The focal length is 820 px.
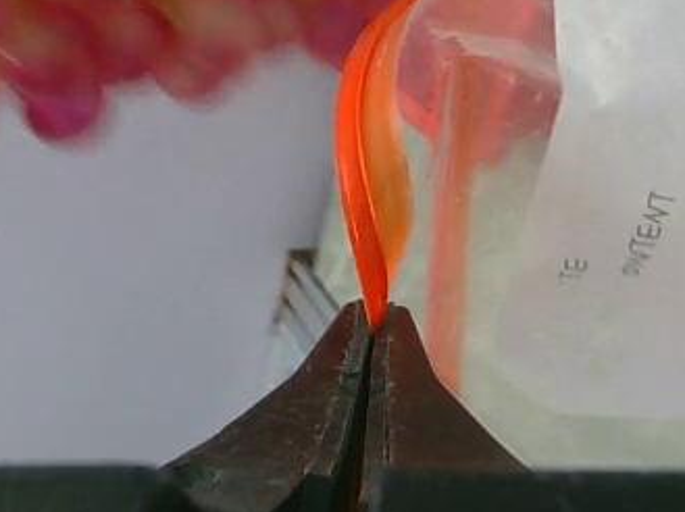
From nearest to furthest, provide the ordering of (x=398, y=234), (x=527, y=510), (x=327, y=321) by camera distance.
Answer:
(x=527, y=510), (x=398, y=234), (x=327, y=321)

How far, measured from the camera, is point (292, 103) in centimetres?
68.6

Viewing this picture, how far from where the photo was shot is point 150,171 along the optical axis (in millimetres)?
670

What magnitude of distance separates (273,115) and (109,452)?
0.361 meters

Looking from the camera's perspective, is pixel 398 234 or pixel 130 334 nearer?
pixel 398 234

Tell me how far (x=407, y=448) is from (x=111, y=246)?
639 millimetres

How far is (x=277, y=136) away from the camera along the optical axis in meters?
0.698

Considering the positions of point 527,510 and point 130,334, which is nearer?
point 527,510

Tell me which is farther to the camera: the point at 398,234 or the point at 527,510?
the point at 398,234

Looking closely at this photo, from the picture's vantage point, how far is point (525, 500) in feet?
0.108

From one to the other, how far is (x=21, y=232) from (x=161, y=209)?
108mm

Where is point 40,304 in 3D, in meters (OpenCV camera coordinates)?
(-0.247, 0.039, 0.691)

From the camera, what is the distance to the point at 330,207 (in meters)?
0.713

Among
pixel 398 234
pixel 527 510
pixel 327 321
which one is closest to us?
pixel 527 510

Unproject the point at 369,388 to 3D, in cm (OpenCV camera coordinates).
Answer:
(0.4, 1.7, 10.4)

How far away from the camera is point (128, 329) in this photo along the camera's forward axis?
0.738 meters

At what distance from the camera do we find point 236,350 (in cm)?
79.8

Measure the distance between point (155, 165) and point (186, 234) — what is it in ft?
0.236

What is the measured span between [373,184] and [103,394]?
2.198 feet

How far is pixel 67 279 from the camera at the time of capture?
2.259 feet

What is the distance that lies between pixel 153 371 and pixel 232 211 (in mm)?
173

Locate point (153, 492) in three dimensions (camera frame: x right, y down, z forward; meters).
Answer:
(-0.008, 0.010, 0.036)

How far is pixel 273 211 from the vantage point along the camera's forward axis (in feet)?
2.409
